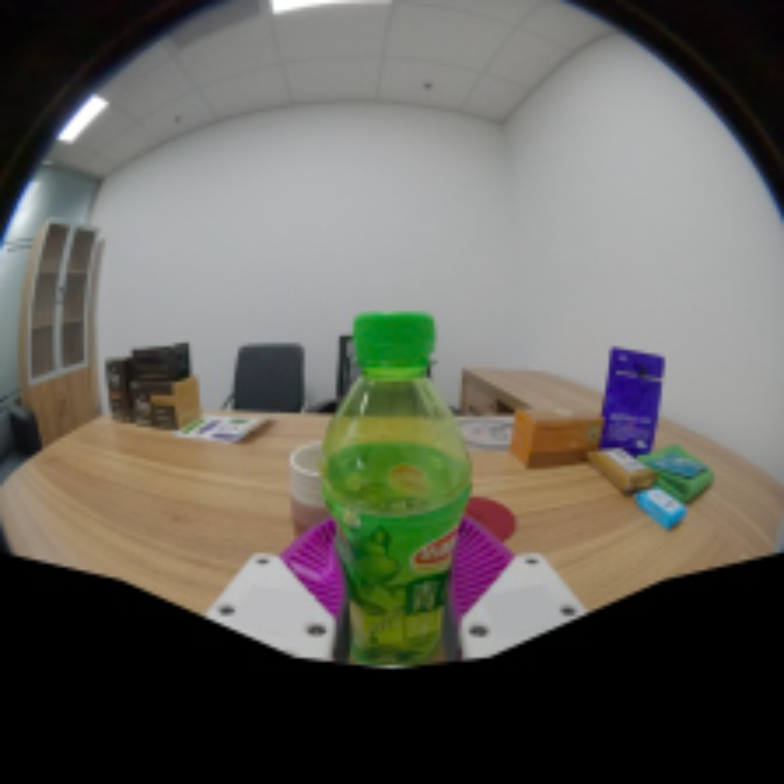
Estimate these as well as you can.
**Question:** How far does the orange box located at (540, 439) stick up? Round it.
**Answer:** 8 centimetres

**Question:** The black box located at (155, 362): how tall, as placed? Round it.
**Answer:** 16 centimetres

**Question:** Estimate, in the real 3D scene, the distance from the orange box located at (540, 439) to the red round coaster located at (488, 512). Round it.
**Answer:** 16 centimetres

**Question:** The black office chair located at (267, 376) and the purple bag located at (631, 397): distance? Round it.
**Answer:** 143 centimetres

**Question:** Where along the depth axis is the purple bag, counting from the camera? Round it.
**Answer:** 42 centimetres

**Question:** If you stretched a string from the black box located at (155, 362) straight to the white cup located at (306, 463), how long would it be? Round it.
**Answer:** 44 centimetres

